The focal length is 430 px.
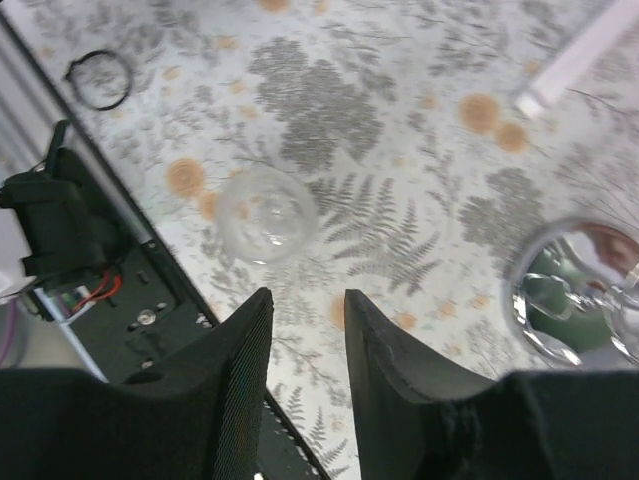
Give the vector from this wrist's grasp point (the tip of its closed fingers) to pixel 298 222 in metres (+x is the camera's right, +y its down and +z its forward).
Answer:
(-0.018, -0.038, 0.288)

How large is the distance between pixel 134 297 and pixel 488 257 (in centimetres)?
36.0

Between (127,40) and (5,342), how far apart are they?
333 millimetres

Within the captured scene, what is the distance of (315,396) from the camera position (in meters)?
0.437

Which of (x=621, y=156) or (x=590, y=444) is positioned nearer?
(x=590, y=444)

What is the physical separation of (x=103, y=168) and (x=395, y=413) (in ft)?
1.482

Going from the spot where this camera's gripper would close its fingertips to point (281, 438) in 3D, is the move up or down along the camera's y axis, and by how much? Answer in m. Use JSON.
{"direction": "down", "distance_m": 0.182}

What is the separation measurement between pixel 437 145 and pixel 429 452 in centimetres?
41.6

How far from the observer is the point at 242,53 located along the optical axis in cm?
43.7

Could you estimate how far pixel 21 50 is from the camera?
43.7cm

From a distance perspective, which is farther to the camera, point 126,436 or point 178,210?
point 178,210

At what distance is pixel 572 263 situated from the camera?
1.429 ft

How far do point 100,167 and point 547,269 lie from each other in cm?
46.5

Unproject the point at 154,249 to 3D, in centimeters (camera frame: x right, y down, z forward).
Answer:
(-16.9, 1.0, 43.8)

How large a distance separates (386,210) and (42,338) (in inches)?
14.87

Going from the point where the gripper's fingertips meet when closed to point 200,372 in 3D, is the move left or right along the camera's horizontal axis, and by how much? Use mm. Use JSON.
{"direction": "left", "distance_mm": 18}

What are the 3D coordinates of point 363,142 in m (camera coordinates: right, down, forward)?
(0.044, -0.098, 0.437)

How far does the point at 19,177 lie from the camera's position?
309 mm

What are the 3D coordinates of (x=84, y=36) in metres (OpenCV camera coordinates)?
(-0.242, -0.209, 0.437)

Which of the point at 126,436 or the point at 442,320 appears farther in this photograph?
the point at 442,320

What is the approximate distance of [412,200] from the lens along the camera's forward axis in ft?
1.435

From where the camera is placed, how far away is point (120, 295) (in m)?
0.430

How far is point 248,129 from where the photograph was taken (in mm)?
437

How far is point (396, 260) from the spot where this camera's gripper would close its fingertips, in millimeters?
300

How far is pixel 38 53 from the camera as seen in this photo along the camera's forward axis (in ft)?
1.433
